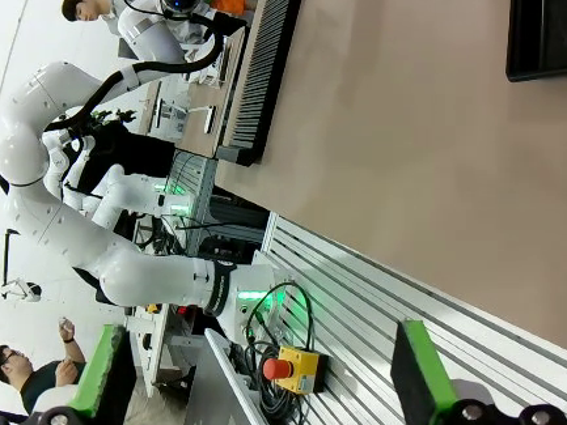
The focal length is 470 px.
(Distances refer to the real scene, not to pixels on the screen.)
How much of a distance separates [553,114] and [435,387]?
0.292 meters

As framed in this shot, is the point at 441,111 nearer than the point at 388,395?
Yes

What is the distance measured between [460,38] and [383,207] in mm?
200

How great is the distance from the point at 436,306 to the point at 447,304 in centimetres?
2.0

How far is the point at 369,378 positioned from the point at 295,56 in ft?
1.917

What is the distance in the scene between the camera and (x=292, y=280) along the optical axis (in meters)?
1.012

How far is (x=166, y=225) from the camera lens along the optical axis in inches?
85.74

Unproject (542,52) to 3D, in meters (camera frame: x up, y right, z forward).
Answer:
(0.125, 0.210, 0.325)

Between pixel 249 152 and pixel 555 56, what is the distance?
649 millimetres

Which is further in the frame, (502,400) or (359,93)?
(359,93)

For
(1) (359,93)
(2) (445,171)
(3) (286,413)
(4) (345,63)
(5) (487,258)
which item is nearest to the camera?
(5) (487,258)

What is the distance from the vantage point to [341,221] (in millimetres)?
594

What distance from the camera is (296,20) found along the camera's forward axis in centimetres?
88.9

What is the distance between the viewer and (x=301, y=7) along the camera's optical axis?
0.875 meters

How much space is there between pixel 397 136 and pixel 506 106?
0.161m

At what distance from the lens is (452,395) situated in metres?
0.106

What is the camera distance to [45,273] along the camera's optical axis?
5007 mm

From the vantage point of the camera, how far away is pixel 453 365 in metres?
0.548

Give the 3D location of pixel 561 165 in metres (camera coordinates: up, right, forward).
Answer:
(0.033, 0.205, 0.305)

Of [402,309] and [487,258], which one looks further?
[402,309]

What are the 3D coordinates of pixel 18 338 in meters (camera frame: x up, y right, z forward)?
(-1.313, -2.677, 4.177)

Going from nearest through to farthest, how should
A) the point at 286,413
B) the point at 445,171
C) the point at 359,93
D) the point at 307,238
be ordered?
the point at 445,171 → the point at 359,93 → the point at 286,413 → the point at 307,238

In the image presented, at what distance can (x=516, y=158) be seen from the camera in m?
0.349
